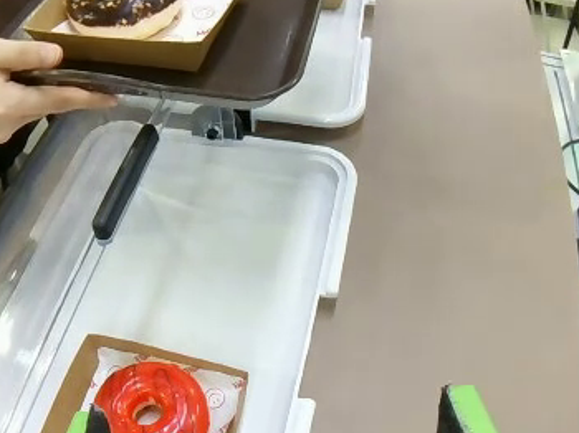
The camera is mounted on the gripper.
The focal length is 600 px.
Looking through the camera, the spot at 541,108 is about 72 centimeters away.
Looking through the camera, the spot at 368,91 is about 73 centimeters away.
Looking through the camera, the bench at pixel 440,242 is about 59 centimeters away.
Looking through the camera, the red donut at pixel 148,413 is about 44 centimeters away.
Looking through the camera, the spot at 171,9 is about 44 centimeters away.
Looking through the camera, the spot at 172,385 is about 44 centimeters away.
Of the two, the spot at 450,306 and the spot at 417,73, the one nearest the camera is the spot at 450,306.
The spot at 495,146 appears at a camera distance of 68 centimeters.
